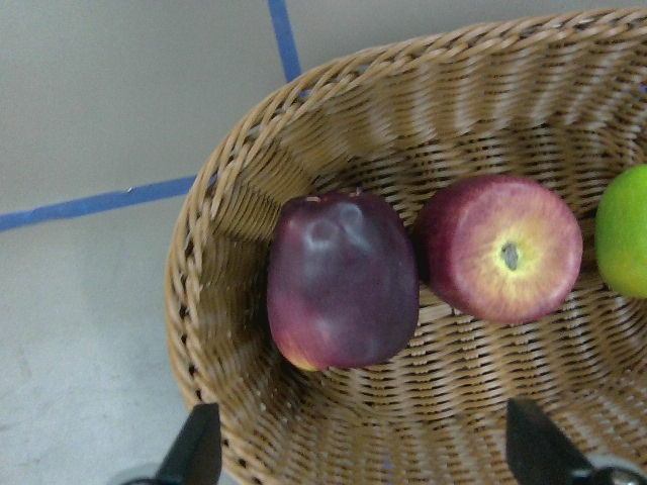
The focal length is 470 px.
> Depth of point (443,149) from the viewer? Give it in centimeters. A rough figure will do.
27 cm
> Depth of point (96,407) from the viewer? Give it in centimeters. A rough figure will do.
28 cm
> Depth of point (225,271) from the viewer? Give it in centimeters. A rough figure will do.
23 cm
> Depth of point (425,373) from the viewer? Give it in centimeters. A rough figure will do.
28 cm
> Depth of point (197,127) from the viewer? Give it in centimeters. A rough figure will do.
27 cm
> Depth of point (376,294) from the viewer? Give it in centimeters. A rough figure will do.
20 cm
